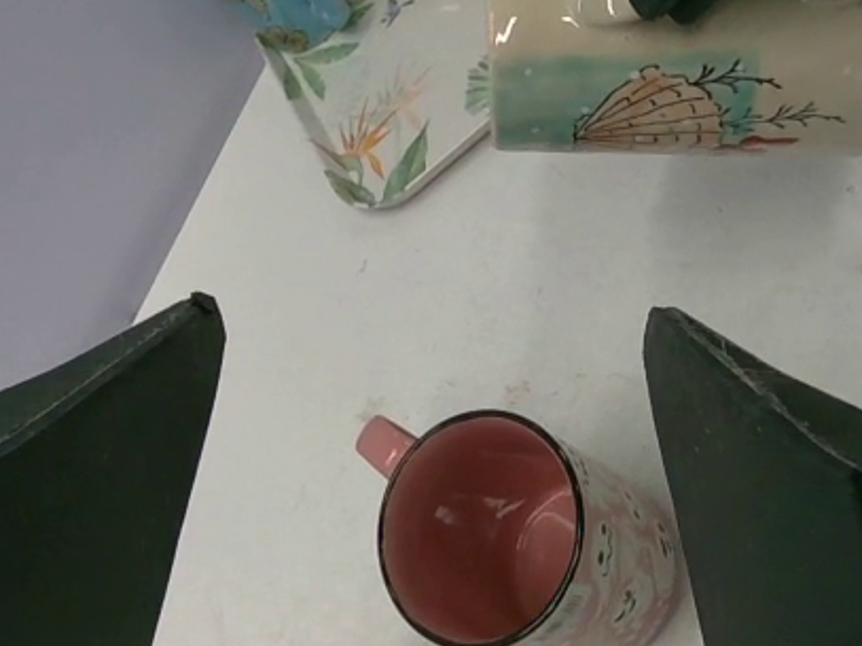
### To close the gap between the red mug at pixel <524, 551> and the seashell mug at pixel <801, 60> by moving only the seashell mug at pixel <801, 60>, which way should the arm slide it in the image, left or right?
Left.

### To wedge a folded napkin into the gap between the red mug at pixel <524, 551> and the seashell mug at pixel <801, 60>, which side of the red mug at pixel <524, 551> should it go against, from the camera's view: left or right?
Right.

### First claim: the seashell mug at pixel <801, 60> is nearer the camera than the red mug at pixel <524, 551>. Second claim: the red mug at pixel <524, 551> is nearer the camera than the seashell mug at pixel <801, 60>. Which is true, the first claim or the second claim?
The first claim.

